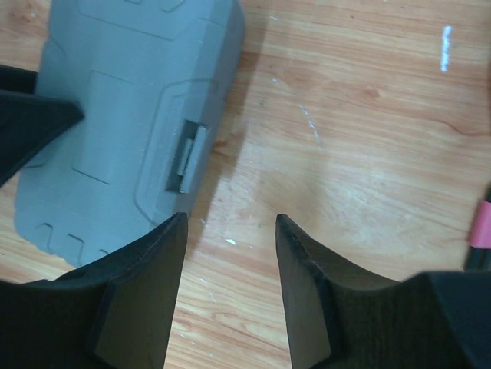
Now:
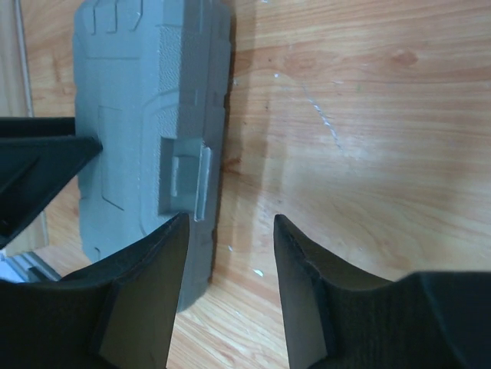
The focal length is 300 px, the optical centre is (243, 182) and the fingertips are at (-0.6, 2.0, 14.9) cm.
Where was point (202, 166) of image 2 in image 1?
[196, 146]
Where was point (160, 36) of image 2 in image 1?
[206, 29]
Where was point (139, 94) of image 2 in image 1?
[162, 74]
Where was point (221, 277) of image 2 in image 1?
[190, 249]
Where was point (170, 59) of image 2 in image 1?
[210, 52]
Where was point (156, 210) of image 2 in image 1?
[164, 186]
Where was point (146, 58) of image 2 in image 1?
[182, 43]
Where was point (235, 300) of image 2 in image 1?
[201, 269]
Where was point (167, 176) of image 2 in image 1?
[179, 155]
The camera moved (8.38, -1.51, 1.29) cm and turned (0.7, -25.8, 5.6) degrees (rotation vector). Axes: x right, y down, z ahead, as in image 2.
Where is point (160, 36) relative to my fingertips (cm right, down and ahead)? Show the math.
Match in image 1: (206, 29)
Lens distortion: small
Without the rotation = (206, 29) rotated by (-0.7, 25.8, -5.6) degrees = (329, 26)
Disparity in x = 329 − 160 = 169 px
Pixels from centre = 329 − 243 = 86 px
Depth = (focal length × move right − pixels from centre × move ahead) / disparity = (300 × 8.38 − 86 × 1.29) / 169 = (2514 − 110.94) / 169 = 2403.06 / 169 = 14.2 cm
Right of the camera = (x − centre x) × depth / focal length = (160 − 243) × 14.2 / 300 = -3.9 cm
Down from the camera = (y − centre y) × depth / focal length = (36 − 182) × 14.2 / 300 = -6.9 cm
Offset = (right, down, depth) − fingertips = (-3.9, -6.9, 14.2) − (-0.6, 2.0, 14.9) = (-3.3, -8.9, -0.7) cm
Between the fingers? no
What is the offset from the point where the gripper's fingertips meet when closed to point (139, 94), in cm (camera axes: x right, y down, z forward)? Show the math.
Match in image 1: (162, 74)
Lens distortion: small
Without the rotation = (162, 74) rotated by (-0.7, 25.8, -5.6) degrees = (290, 82)
Disparity in x = 290 − 139 = 151 px
Pixels from centre = 290 − 243 = 47 px
Depth = (focal length × move right − pixels from centre × move ahead) / disparity = (300 × 8.38 − 47 × 1.29) / 151 = (2514 − 60.63) / 151 = 2453.37 / 151 = 16.2 cm
Right of the camera = (x − centre x) × depth / focal length = (139 − 243) × 16.2 / 300 = -5.6 cm
Down from the camera = (y − centre y) × depth / focal length = (94 − 182) × 16.2 / 300 = -4.8 cm
Offset = (right, down, depth) − fingertips = (-5.6, -4.8, 16.2) − (-0.6, 2.0, 14.9) = (-5.0, -6.8, 1.3) cm
Between the fingers? no
